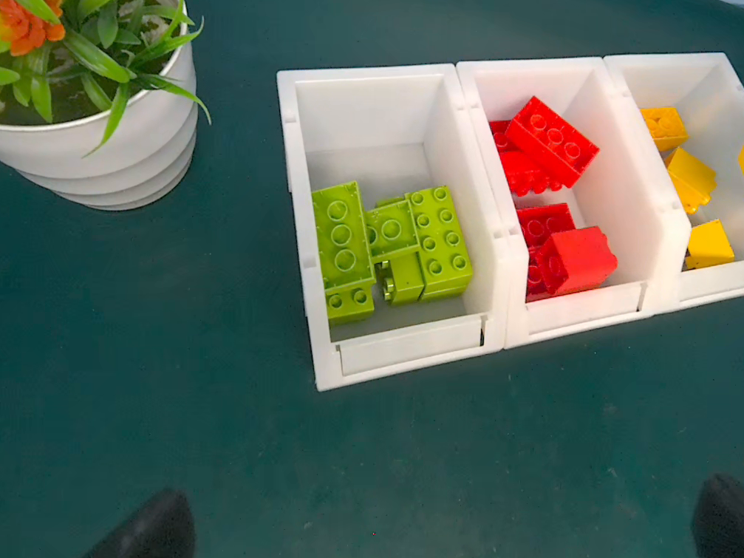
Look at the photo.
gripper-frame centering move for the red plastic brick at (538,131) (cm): right: 8 / down: 3
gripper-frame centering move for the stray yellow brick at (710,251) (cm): right: 22 / down: 11
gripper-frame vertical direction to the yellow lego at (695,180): down
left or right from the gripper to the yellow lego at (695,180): right
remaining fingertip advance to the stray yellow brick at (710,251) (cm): 27
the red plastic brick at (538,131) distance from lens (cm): 37
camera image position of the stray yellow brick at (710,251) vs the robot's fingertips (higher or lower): higher
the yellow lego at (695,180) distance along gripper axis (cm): 31
